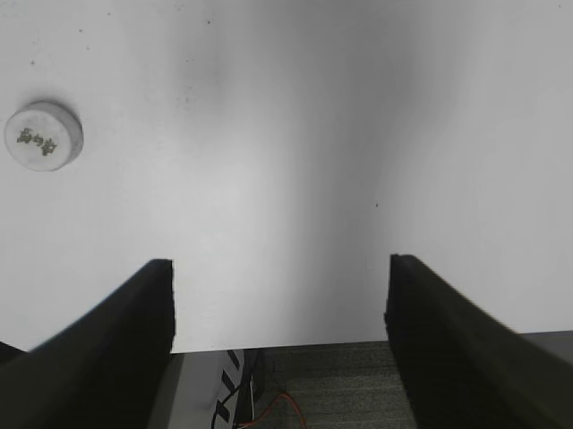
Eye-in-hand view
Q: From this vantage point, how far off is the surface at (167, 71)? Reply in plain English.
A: The surface at (167, 71) lies at roughly 191 millimeters from the camera.
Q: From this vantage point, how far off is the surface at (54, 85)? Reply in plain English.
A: The surface at (54, 85) lies at roughly 191 millimeters from the camera.
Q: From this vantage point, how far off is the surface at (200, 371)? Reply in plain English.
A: The surface at (200, 371) lies at roughly 739 millimeters from the camera.
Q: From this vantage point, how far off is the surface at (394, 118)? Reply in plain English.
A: The surface at (394, 118) lies at roughly 202 millimeters from the camera.
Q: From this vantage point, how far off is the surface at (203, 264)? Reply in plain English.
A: The surface at (203, 264) lies at roughly 228 millimeters from the camera.
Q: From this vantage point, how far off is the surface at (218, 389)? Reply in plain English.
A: The surface at (218, 389) lies at roughly 836 millimeters from the camera.
